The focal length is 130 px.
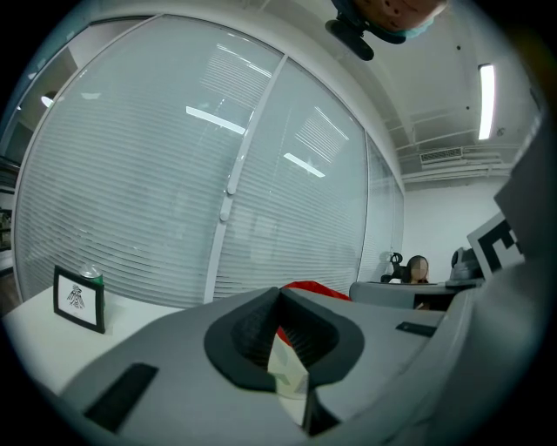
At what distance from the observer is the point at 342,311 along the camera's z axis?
6.3 cm

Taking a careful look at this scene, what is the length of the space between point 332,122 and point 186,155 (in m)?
0.949

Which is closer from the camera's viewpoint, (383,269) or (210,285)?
(210,285)

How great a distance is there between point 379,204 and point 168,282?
67.16 inches

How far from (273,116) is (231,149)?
29.3 cm

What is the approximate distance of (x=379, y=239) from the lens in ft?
3.932

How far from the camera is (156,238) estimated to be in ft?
1.037

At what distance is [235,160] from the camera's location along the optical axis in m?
0.438

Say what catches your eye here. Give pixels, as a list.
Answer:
- container (308, 288)

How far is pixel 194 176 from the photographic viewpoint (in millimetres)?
377

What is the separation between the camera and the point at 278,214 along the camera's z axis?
542 millimetres

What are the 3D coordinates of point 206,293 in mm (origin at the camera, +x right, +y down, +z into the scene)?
(-242, 247, 379)

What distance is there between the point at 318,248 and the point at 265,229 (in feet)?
1.080

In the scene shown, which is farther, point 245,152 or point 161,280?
point 245,152

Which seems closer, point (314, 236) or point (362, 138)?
point (314, 236)

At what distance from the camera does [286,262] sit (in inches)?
22.19

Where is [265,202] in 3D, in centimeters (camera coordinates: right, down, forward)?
(-4.9, -7.4, 51.3)

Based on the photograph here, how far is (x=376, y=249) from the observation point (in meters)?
1.147
